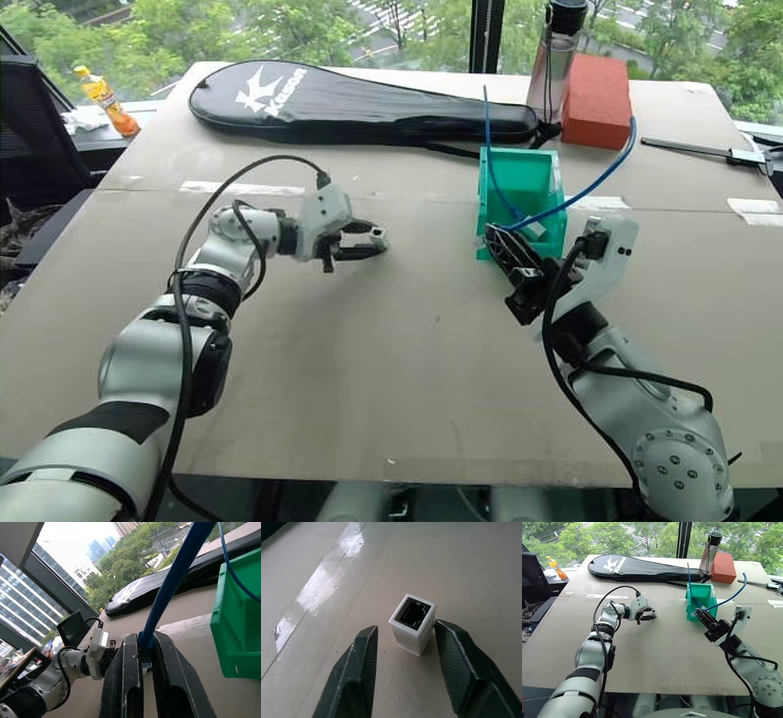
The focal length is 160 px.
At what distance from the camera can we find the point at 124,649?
0.246 ft

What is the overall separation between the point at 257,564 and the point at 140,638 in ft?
0.920

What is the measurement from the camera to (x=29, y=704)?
0.856 ft

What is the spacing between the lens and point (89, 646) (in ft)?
0.929

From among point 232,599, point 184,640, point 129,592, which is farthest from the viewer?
point 129,592

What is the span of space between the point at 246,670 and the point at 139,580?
59.3 cm

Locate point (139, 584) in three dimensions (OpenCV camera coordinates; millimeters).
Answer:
(48, -147, 674)

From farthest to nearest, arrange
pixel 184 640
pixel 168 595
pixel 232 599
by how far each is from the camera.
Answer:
pixel 184 640, pixel 232 599, pixel 168 595

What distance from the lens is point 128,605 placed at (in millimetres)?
596

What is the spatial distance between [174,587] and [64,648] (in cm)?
34.2

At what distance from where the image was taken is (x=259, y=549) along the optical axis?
0.248 metres

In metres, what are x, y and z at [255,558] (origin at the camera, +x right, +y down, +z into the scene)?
(0.201, -0.097, 0.252)

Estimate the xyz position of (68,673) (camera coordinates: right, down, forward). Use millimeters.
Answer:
(-119, 108, 324)

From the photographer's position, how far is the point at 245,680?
7.50 inches

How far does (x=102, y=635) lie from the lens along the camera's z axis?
296mm

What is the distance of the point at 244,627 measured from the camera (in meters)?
0.244

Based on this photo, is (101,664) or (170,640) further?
(101,664)

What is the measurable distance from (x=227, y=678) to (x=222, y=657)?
4.2 centimetres

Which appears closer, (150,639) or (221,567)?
(150,639)

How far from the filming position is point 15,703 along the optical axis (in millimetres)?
253

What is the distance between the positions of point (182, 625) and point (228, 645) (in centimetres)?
16.2

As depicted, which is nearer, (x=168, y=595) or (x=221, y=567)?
(x=168, y=595)

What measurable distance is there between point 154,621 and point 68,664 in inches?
11.75
